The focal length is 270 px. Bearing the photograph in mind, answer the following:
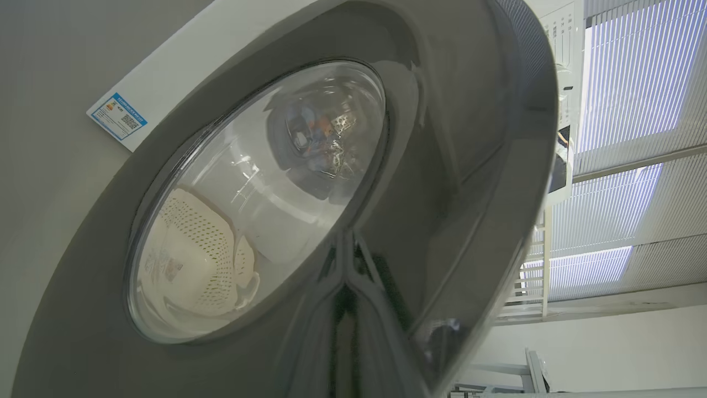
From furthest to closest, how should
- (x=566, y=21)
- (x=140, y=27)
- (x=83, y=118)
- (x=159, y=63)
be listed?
(x=140, y=27) > (x=83, y=118) > (x=159, y=63) > (x=566, y=21)

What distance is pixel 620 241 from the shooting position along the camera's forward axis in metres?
1.597

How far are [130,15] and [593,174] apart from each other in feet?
6.448

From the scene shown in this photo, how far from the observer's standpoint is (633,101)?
3.620 feet

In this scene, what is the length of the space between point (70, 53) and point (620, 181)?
2.141 metres

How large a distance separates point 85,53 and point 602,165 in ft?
6.548

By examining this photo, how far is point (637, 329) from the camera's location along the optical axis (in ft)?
5.491

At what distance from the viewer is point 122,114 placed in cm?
45.4

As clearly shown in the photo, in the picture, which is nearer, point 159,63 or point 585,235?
point 159,63

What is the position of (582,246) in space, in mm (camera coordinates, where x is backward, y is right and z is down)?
(-1667, 1477, 339)

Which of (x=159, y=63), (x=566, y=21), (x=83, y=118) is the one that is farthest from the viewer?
(x=83, y=118)

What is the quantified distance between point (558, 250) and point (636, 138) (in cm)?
82.2

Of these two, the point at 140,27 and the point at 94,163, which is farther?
the point at 140,27

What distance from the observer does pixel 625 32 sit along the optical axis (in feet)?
3.016

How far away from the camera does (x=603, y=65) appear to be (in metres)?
1.029

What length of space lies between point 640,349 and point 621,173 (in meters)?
1.221

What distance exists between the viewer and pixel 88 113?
0.461 meters

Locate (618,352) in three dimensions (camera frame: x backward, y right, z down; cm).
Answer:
(-162.4, 172.1, 103.4)

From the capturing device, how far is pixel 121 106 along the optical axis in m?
0.440

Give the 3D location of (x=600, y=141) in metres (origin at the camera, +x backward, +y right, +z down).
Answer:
(-1.248, 1.201, -0.251)

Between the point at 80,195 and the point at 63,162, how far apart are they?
0.201ft

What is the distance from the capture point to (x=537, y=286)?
1845 millimetres

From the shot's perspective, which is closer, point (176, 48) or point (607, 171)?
point (176, 48)
